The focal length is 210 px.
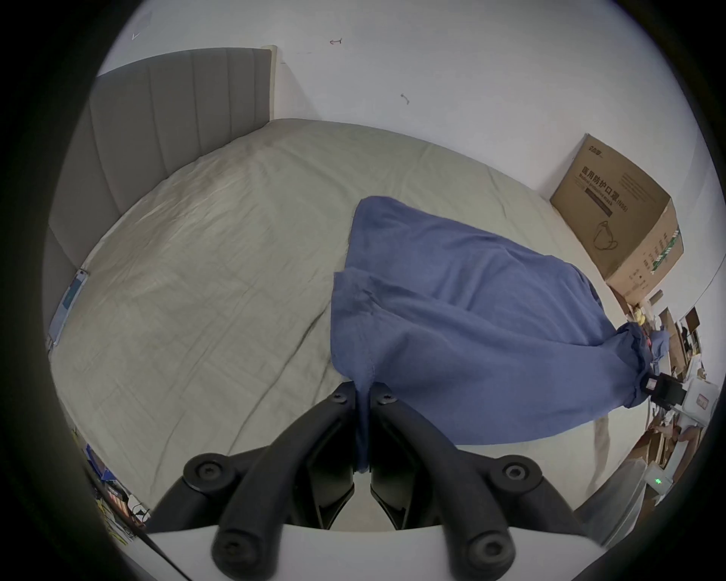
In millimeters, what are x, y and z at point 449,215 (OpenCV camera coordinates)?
(164, -145, 374)

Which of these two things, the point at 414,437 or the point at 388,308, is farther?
the point at 388,308

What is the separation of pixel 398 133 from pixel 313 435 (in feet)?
3.391

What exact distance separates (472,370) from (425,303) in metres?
0.089

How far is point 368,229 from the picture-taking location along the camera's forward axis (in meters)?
0.293

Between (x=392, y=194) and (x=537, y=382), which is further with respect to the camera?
(x=392, y=194)

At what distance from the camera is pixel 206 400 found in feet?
0.456

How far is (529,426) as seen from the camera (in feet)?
0.544

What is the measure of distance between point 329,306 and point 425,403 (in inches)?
5.32

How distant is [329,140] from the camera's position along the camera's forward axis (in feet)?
1.795

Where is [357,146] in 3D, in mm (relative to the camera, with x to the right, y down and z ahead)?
(-19, -424, 537)

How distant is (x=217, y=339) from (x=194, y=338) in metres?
0.028

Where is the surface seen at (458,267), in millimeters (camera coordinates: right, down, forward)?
(132, -32, 279)

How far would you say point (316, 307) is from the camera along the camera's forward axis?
215mm

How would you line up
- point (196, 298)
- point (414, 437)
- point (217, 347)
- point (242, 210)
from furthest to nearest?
point (242, 210)
point (196, 298)
point (217, 347)
point (414, 437)

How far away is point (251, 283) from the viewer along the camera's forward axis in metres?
0.217

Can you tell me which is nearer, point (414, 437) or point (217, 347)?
point (414, 437)

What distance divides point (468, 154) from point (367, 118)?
49.2 centimetres

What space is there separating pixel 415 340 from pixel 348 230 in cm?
17.6

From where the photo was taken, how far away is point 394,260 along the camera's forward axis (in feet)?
0.869

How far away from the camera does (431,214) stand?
0.350 metres

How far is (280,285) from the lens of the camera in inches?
8.78

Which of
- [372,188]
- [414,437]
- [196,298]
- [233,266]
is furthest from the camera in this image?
[372,188]
